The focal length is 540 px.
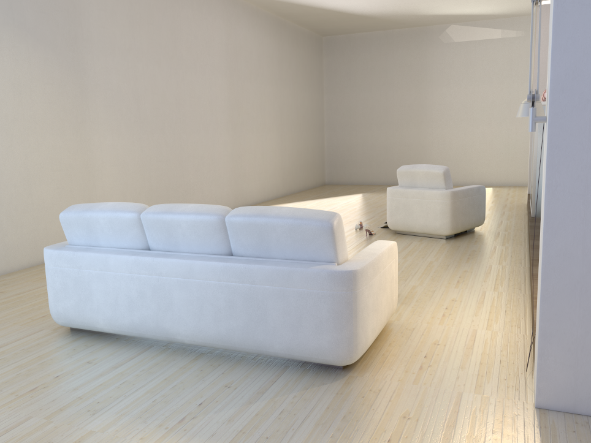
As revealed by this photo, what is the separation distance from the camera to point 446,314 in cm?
374

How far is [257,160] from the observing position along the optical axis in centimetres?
1012

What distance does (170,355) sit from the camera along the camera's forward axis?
3.16 meters

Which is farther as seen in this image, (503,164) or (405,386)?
(503,164)

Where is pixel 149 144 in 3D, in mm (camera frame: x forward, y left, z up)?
(7188, 1928, 1023)

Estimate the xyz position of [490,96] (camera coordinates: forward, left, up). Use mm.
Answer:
(11927, -4272, 2737)

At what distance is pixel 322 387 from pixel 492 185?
1054cm

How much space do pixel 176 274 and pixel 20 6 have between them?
3.81m

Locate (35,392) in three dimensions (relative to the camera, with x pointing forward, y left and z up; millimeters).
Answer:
(2729, 1307, -861)

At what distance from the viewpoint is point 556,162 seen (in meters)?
2.26

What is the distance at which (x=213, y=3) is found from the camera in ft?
28.0

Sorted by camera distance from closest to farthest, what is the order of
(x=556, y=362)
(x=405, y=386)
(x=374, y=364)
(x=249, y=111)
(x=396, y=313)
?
(x=556, y=362), (x=405, y=386), (x=374, y=364), (x=396, y=313), (x=249, y=111)

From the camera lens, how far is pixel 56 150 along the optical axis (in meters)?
5.74

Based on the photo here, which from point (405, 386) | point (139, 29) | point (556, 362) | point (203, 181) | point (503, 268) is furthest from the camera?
point (203, 181)

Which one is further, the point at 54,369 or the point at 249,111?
the point at 249,111

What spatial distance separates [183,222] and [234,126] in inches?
252

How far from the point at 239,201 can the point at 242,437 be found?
291 inches

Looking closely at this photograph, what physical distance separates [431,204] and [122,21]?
170 inches

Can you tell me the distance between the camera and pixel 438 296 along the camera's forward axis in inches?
163

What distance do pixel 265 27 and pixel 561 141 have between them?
29.0ft

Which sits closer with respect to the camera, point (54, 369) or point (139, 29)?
point (54, 369)

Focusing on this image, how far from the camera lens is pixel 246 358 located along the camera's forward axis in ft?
10.1

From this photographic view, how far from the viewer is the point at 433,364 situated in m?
2.94
